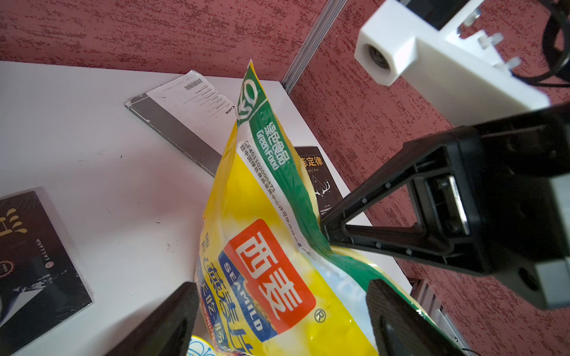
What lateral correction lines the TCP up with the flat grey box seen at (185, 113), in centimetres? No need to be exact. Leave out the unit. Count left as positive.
+20
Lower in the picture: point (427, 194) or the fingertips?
The fingertips
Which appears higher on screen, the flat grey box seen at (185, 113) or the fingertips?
The flat grey box seen at (185, 113)
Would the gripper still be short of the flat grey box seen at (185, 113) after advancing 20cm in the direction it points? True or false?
True
